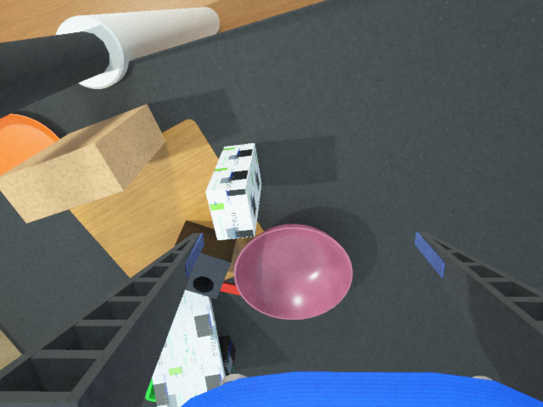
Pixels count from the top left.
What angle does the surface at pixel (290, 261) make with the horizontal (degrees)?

0

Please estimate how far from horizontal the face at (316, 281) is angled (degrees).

43

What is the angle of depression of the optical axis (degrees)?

61

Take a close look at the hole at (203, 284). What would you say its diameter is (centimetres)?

3.4

